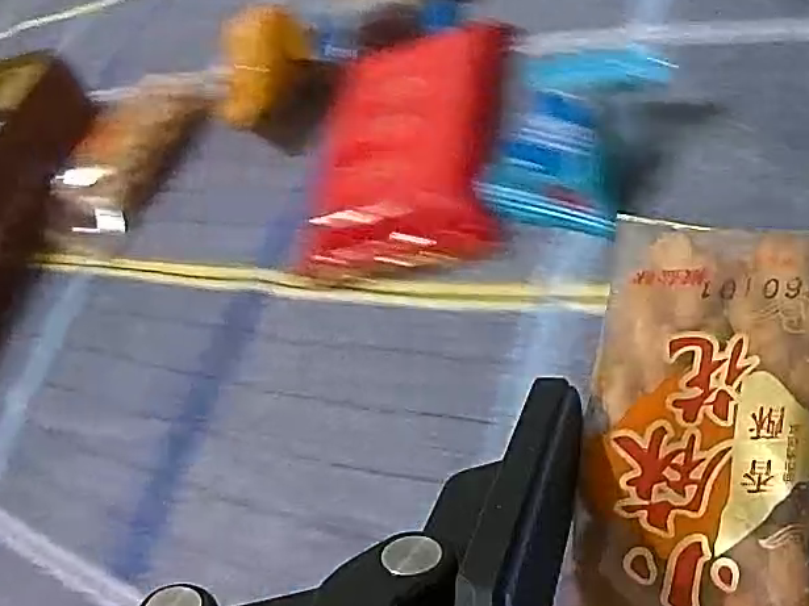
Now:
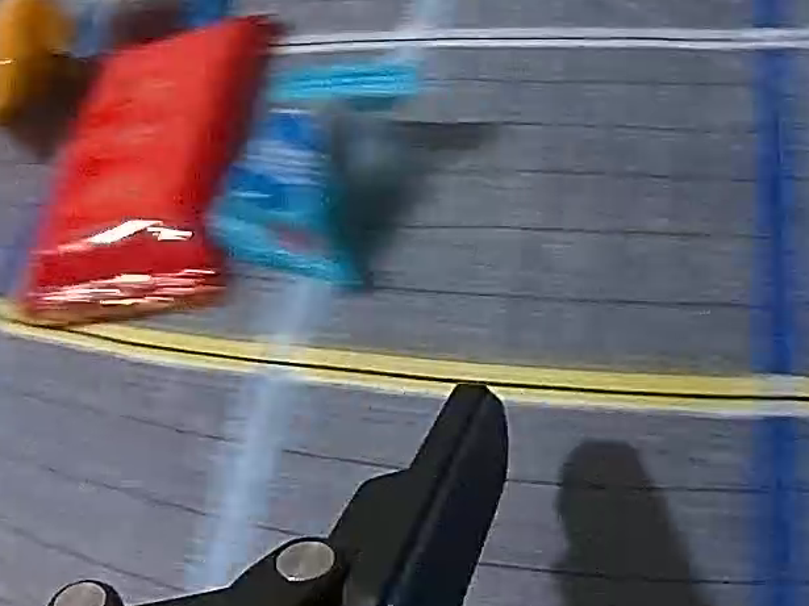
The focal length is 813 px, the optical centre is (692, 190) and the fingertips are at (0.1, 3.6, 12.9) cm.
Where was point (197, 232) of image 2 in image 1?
[470, 199]
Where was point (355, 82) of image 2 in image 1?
[603, 70]
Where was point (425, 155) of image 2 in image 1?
[670, 128]
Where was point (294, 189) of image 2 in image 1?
[567, 158]
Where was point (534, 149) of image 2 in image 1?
[759, 120]
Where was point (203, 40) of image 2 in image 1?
[448, 42]
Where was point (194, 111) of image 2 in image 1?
[454, 101]
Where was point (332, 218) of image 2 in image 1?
[600, 181]
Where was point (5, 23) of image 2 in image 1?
[247, 36]
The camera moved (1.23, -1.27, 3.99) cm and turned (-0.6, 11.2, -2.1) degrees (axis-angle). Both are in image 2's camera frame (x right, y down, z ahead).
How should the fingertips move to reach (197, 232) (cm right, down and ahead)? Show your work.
Match in image 1: (470, 199)
Lens distortion: too large to triangulate
Depth ≈ 16.4 cm
Right of the camera ≈ -11.5 cm
Down from the camera ≈ 1.0 cm
From the fingertips = (right, down, depth) − fingertips = (-11.5, 1.0, 16.4) − (0.1, 3.6, 12.9) = (-11.6, -2.6, 3.5) cm
Between the fingers? no
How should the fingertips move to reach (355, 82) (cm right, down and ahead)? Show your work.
Match in image 1: (603, 70)
Lens distortion: too large to triangulate
Depth ≈ 17.5 cm
Right of the camera ≈ -7.8 cm
Down from the camera ≈ -2.5 cm
From the fingertips = (right, down, depth) − fingertips = (-7.8, -2.5, 17.5) − (0.1, 3.6, 12.9) = (-7.9, -6.1, 4.6) cm
Between the fingers? no
